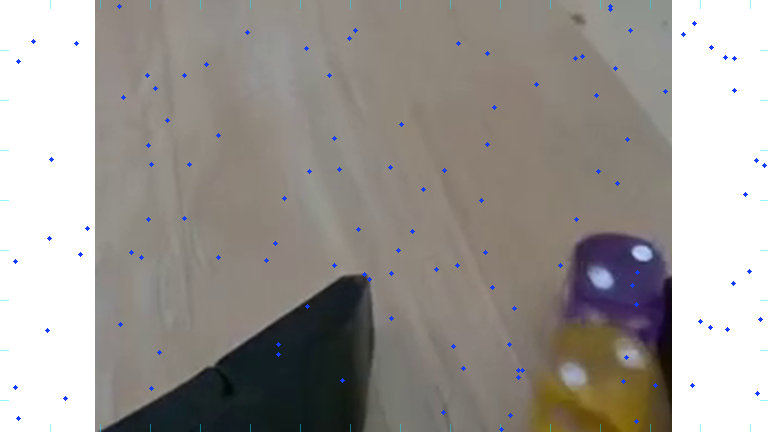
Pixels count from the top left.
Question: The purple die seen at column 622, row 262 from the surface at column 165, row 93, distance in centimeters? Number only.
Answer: 9.5

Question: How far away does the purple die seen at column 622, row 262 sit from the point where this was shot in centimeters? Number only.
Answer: 10.2

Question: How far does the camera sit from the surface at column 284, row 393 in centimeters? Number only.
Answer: 7.1

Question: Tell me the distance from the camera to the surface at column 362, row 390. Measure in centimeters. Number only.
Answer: 9.8

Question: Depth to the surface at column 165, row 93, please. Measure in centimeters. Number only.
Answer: 14.6

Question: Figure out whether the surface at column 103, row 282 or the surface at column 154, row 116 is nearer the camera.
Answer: surface at column 103, row 282

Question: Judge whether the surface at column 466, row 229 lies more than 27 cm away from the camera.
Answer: no

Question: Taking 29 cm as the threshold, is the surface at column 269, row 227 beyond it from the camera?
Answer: no

